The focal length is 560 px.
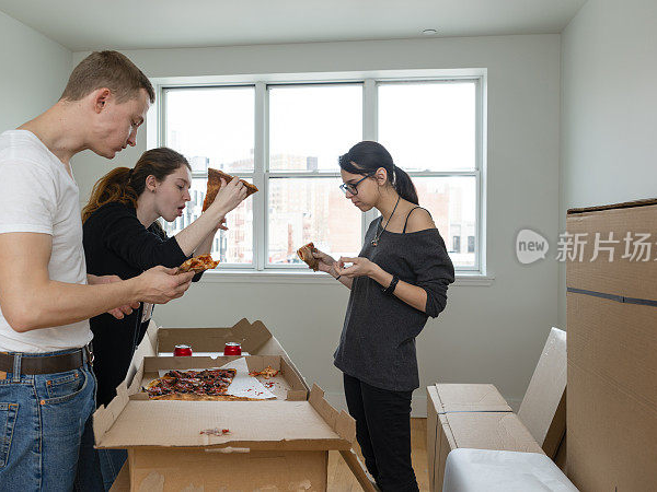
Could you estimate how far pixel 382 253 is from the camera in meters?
1.90

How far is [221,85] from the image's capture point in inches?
165

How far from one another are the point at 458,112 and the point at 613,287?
3208 mm

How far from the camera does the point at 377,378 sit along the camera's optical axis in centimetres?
177

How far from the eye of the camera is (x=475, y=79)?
13.0 feet

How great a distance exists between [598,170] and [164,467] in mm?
2797

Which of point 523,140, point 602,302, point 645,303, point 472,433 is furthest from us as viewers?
point 523,140

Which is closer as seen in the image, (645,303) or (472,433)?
(645,303)

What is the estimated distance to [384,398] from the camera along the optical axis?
5.84 ft

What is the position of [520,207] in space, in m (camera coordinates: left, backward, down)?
(-1.28, -3.75, -0.26)

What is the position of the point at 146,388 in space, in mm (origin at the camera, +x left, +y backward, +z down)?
(556, -1704, 436)

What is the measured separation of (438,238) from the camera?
189cm

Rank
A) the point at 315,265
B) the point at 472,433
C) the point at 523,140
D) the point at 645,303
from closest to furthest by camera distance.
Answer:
the point at 645,303 → the point at 472,433 → the point at 315,265 → the point at 523,140

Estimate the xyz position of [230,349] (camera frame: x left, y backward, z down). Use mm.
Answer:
(369, -2108, 389)

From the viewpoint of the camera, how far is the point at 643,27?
2.50 metres

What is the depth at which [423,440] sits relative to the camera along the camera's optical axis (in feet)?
11.4

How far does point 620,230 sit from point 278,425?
2.38 feet

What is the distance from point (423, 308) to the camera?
1818mm

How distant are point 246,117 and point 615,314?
355 centimetres

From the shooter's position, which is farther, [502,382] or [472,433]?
[502,382]

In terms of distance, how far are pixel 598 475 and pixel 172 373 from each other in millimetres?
1301

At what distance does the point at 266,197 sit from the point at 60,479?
124 inches
